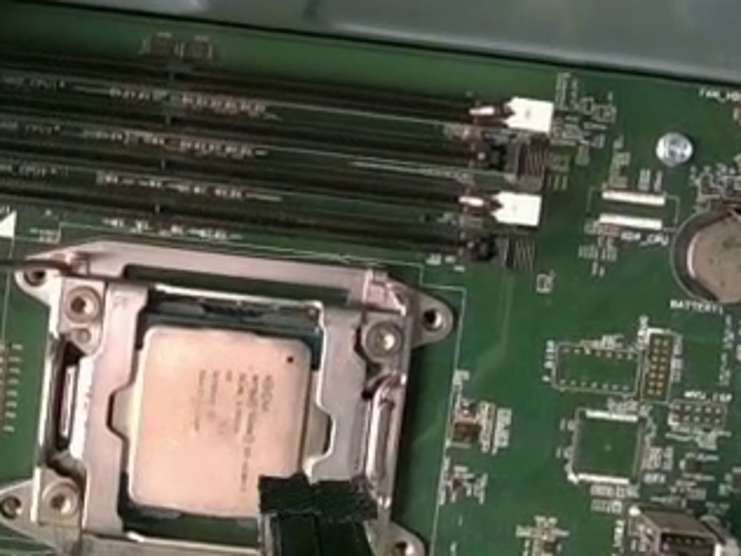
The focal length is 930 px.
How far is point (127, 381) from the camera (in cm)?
21.1
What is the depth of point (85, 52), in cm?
21.7
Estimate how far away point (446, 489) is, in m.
0.220
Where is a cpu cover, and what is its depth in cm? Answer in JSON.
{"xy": [94, 371], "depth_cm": 21.1}
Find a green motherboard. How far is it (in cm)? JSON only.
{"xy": [608, 362], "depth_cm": 21.9}
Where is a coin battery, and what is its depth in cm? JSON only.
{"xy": [725, 259], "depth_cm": 21.3}
